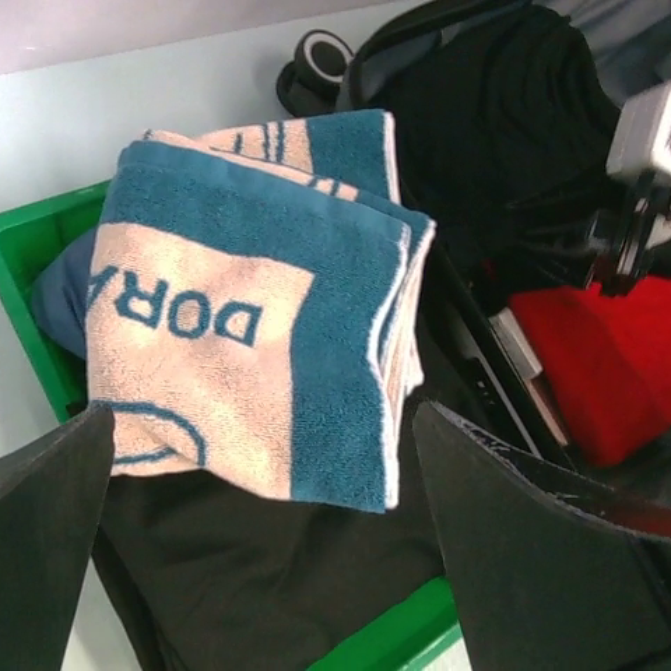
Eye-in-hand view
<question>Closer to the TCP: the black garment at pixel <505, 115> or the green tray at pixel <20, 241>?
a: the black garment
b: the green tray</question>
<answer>b: the green tray</answer>
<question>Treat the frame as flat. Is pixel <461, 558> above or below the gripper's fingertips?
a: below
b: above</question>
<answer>a: below</answer>
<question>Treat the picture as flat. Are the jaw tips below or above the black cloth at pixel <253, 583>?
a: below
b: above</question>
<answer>b: above</answer>
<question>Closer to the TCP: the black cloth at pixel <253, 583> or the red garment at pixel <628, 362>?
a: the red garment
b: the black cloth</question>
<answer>b: the black cloth</answer>
